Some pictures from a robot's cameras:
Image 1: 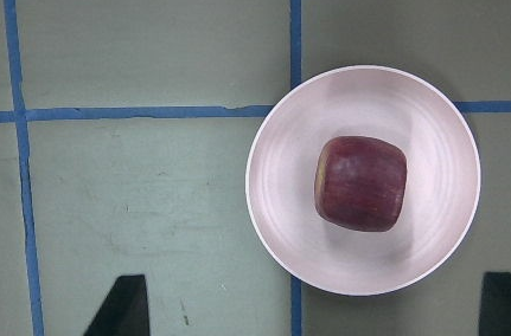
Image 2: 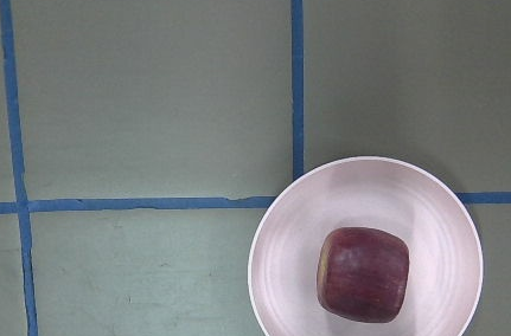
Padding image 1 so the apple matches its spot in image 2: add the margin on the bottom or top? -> top
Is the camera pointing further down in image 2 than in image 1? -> no
